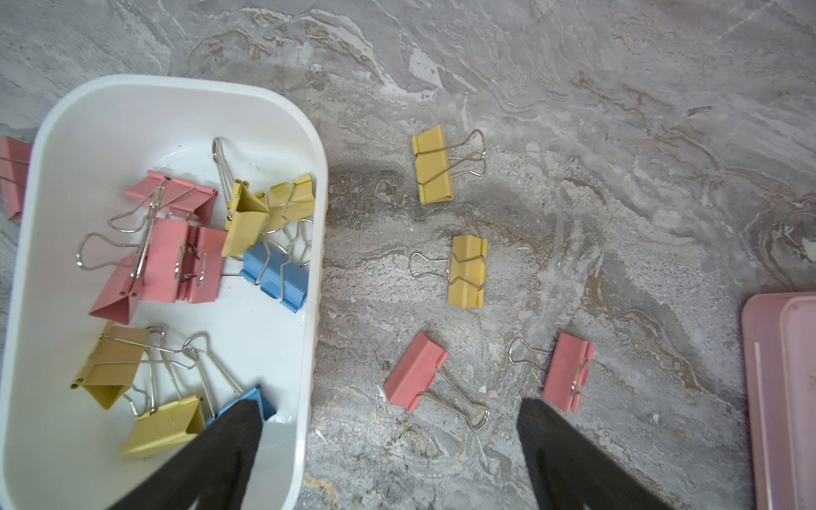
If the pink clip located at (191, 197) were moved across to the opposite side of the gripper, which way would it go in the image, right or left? Right.
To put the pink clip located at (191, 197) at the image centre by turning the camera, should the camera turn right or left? Left.
